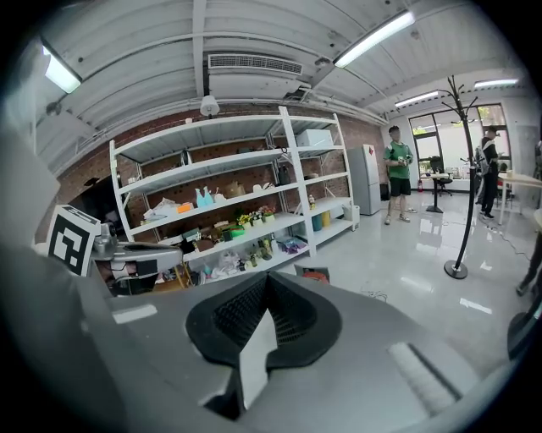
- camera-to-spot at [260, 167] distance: 6 ft
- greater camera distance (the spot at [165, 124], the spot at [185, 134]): The spot at [165, 124]
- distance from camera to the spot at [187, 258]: 4 ft
